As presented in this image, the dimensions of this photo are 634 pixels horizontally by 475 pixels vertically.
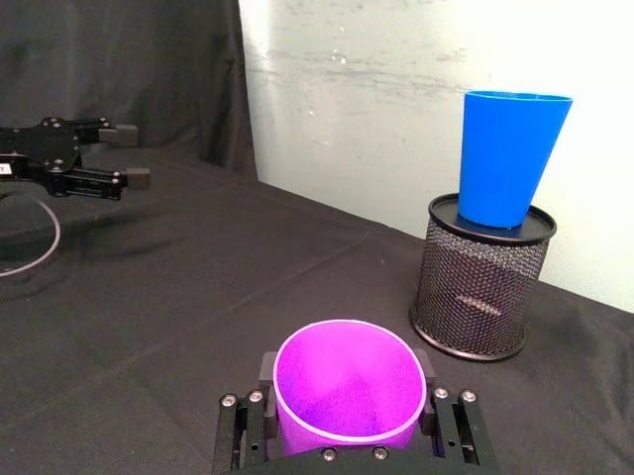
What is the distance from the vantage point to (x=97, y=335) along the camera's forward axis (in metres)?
0.286

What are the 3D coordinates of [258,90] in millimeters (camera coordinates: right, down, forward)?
(-151, -382, 1006)

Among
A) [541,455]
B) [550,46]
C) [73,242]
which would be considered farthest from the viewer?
[550,46]

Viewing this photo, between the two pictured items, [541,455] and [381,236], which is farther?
[381,236]

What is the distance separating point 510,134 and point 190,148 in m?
0.787

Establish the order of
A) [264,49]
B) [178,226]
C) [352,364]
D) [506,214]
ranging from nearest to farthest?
1. [352,364]
2. [506,214]
3. [178,226]
4. [264,49]

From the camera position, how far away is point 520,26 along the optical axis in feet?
1.901

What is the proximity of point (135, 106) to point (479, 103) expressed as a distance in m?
0.752

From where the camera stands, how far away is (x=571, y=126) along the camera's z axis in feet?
1.890

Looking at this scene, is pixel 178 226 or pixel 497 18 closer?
pixel 178 226

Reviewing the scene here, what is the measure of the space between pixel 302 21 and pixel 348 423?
87.3 cm

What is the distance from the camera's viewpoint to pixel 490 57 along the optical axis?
62.0 centimetres

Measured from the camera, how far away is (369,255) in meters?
0.418

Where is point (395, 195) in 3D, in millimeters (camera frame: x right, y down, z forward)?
(167, -90, 823)

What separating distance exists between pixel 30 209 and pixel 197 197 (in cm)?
20.9

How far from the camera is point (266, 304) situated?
0.332 meters

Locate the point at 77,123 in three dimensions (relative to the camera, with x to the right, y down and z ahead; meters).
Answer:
(-0.229, -0.110, 0.370)

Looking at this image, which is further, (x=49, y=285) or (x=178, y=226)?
(x=178, y=226)

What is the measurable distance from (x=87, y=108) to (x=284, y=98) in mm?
427

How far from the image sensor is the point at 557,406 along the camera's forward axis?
0.243 metres

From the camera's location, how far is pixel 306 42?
85.3cm

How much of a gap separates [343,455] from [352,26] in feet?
2.691

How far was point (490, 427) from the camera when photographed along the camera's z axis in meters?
0.228
